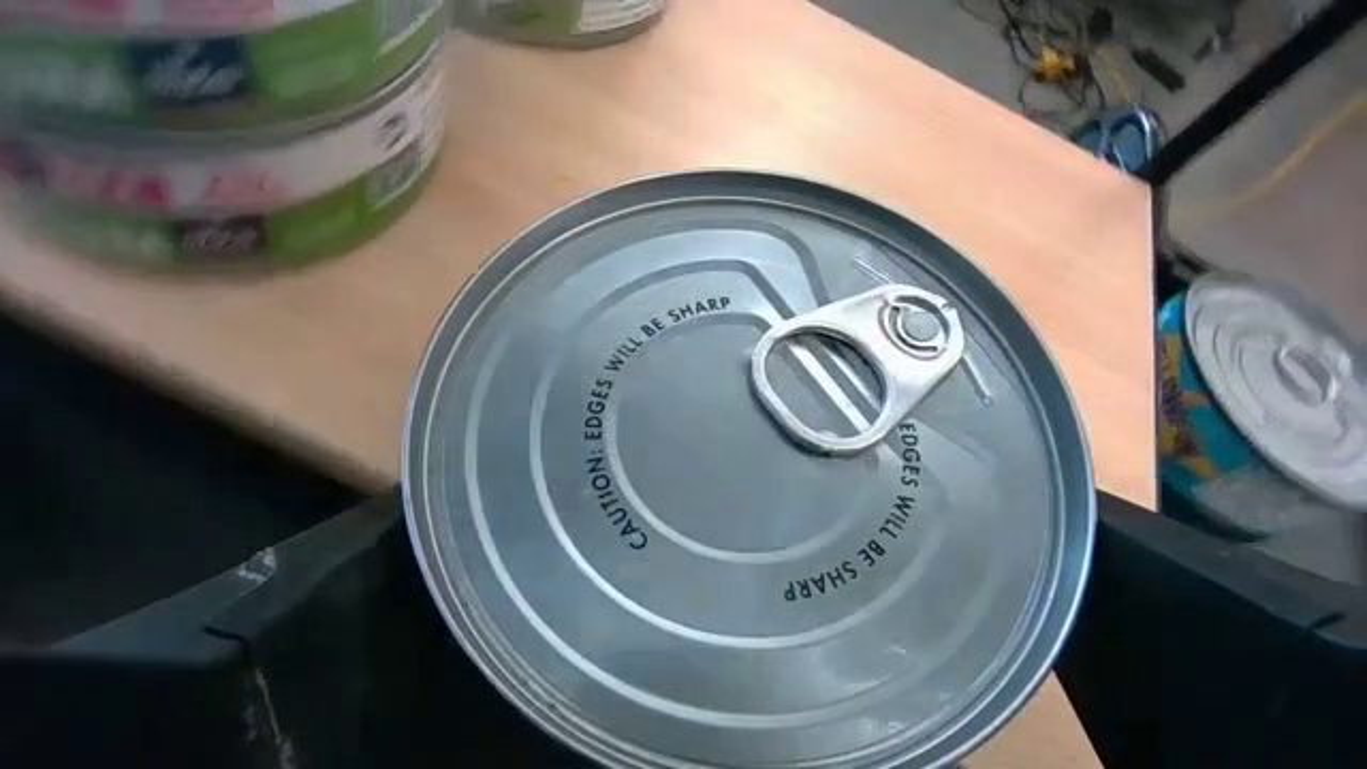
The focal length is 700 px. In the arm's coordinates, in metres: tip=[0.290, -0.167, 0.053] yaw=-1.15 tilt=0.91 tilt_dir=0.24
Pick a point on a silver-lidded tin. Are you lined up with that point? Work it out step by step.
Silver-lidded tin: at (748, 458)
Spot straight below the gripper: (749, 504)
Gap right in the image ≈ -0.008 m
Gap up in the image ≈ -0.003 m
Image right, in the arm's axes = (cos(yaw), sin(yaw)) = (cos(-1.15), sin(-1.15)) = (0.408, -0.913)
Image up, in the arm's axes = (-sin(yaw), cos(yaw)) = (0.913, 0.408)
Move = gap right · image right + gap up · image up = -0.008 · (0.408, -0.913) + (-0.003) · (0.913, 0.408) = (-0.006, 0.006) m
New position = tip + move = (0.290, -0.167) + (-0.006, 0.006) = (0.284, -0.161) m
Distance to move = √((-0.006)² + 0.006²) = 0.008 m
Lined up (within 0.02 m)? 0.008 < 0.02, so yes
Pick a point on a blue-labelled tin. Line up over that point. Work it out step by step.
Blue-labelled tin: at (1261, 406)
Spot straight below the gripper: (749, 504)
Gap right in the image ≈ 0.185 m
Gap up in the image ≈ 0.064 m
Image right, in the arm's axes = (cos(yaw), sin(yaw)) = (cos(-1.15), sin(-1.15)) = (0.408, -0.913)
Image up, in the arm's axes = (-sin(yaw), cos(yaw)) = (0.913, 0.408)
Move = gap right · image right + gap up · image up = 0.185 · (0.408, -0.913) + 0.064 · (0.913, 0.408) = (0.134, -0.143) m
New position = tip + move = (0.290, -0.167) + (0.134, -0.143) = (0.424, -0.310) m
Distance to move = √(0.134² + (-0.143)²) = 0.196 m
Already lined up (within 0.02 m)? 0.196 ≥ 0.02, so no
